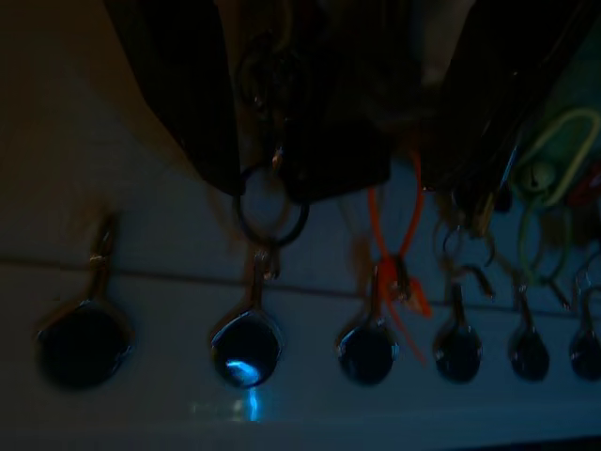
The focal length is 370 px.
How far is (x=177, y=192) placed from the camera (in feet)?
0.356

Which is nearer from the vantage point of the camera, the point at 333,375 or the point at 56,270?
the point at 56,270

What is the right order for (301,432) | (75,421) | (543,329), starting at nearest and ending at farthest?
(75,421)
(301,432)
(543,329)

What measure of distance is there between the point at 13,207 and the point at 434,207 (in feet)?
0.452

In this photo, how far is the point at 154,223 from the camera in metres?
0.105

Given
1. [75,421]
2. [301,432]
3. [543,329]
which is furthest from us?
[543,329]

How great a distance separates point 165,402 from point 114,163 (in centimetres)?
6.7

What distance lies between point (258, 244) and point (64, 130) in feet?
0.202

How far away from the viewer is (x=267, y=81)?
10.3 cm

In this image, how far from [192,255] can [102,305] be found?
0.088 ft

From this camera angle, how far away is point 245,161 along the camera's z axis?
115mm

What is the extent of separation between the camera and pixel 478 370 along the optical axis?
146mm

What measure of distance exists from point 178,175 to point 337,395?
0.087m

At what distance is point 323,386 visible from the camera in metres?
0.121

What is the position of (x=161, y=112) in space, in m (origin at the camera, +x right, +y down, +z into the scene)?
(-0.029, -0.025, 0.076)

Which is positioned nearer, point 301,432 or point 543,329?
point 301,432

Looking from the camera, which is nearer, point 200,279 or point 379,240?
point 200,279

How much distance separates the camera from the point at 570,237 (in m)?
0.180

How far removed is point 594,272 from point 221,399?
0.193 metres

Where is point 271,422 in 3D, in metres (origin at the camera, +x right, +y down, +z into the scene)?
(-0.009, 0.058, 0.113)

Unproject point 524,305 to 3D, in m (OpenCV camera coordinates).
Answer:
(0.100, 0.033, 0.164)

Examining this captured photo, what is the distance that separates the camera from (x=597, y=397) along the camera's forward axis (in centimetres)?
17.8

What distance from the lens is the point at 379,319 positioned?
13.2cm
